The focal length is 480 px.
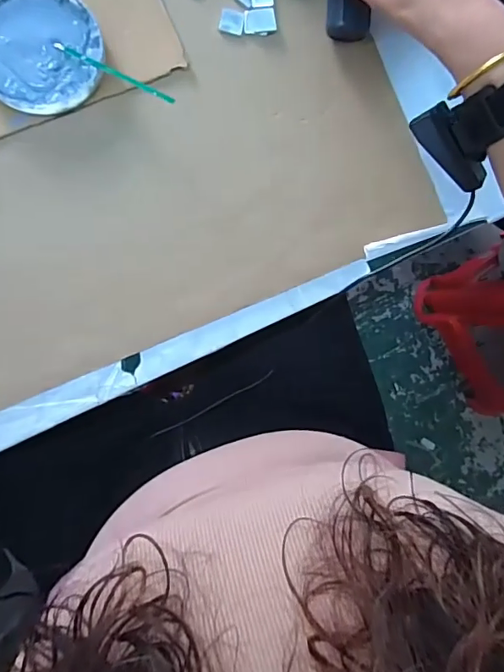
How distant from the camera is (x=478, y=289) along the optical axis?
1.035 m

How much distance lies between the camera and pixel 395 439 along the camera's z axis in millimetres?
1213

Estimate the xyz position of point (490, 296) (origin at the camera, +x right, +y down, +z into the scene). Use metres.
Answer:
(0.516, -0.090, 1.014)

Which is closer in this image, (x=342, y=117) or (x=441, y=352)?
(x=342, y=117)

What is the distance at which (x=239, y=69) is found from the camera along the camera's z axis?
0.386m

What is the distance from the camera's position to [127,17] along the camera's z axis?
1.218 ft

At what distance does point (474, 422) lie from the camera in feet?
4.008

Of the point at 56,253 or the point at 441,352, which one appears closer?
the point at 56,253

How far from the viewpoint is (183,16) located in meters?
0.377

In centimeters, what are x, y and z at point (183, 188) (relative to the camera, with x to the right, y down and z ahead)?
(-6.0, -13.2, 40.9)

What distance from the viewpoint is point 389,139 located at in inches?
16.06

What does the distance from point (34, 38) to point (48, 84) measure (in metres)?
0.037

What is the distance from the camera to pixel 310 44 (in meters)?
0.388

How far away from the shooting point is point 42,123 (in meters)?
0.377

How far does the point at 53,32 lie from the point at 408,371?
105.3cm

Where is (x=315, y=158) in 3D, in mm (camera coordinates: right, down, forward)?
(56, -158, 404)

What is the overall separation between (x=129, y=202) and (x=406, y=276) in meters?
0.913

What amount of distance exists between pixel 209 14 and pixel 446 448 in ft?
3.678

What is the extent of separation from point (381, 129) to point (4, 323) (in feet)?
1.200

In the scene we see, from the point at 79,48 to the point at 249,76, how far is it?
0.141 metres
